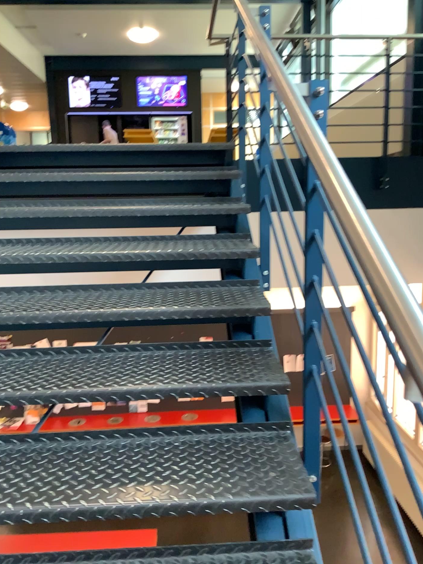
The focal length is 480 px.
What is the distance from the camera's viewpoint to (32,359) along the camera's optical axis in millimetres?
1618

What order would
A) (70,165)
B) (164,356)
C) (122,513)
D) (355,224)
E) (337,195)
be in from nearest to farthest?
(355,224), (337,195), (122,513), (164,356), (70,165)

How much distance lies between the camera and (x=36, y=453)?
53.2 inches

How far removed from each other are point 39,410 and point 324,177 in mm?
1156

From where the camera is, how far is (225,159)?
2695 mm

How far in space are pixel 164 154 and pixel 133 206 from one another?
2.04ft

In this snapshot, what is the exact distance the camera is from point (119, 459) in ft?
4.34

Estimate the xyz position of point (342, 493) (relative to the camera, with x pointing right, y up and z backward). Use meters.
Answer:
(0.35, -0.57, -1.30)

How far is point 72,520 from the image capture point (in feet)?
3.82

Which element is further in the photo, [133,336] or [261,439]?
[133,336]

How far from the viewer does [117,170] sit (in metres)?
2.72

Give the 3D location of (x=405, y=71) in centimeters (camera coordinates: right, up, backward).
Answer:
(169, 184, -417)

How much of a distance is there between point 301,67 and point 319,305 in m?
2.92

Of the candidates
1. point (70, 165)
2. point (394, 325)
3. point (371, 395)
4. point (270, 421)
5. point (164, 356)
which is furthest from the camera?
point (70, 165)

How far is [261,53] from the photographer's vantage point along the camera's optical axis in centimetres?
147

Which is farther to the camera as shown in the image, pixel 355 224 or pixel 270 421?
pixel 270 421

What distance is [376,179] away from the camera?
13.8 feet

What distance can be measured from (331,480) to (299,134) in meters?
1.02

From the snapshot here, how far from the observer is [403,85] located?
13.8ft

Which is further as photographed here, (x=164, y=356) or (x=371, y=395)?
(x=164, y=356)

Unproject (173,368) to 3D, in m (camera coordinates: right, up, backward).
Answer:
(-0.12, -0.28, -1.55)

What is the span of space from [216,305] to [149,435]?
52 cm

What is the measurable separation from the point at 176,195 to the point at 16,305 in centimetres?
109
